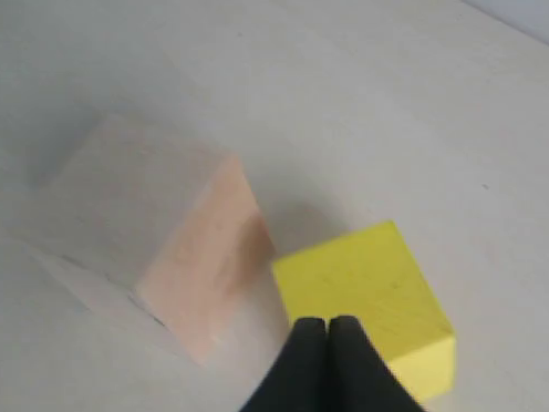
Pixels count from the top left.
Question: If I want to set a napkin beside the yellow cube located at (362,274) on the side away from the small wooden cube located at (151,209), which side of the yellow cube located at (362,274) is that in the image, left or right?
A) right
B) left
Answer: A

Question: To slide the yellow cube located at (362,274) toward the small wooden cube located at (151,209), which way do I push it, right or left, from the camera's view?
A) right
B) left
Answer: B

